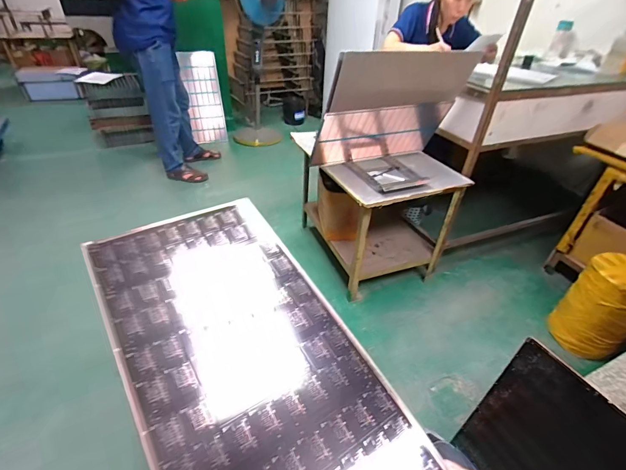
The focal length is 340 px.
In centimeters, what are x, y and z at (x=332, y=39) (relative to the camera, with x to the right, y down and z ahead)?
(14.7, -145.2, 259.7)

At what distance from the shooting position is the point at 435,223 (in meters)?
1.67

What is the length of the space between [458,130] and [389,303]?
699mm

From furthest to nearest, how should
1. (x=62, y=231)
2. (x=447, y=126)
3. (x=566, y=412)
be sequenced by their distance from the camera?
(x=62, y=231) > (x=447, y=126) > (x=566, y=412)

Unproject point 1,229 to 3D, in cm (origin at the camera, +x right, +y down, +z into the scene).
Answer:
(-156.5, -2.5, 173.7)

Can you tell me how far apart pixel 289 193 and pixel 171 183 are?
2.430ft

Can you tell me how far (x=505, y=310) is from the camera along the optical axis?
134.7cm

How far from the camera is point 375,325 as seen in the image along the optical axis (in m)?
1.29

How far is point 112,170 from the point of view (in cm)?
208.8

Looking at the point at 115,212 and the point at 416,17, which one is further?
the point at 115,212

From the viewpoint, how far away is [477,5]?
1941 millimetres

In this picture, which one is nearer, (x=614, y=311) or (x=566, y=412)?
(x=566, y=412)

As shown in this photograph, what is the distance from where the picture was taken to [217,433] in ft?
1.08

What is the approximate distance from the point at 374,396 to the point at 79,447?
912 mm

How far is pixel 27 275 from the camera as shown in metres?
1.48

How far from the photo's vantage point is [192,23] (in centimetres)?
218.7

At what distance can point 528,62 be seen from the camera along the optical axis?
4.377ft

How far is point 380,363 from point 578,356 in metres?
0.80

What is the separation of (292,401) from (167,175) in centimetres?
202.0

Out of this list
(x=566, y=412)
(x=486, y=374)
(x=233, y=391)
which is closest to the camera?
(x=566, y=412)

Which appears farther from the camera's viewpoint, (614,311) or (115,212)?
(115,212)

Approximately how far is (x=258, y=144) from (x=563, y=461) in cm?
235.7

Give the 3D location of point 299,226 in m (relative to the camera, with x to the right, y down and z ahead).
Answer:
(-0.072, -0.043, 1.819)
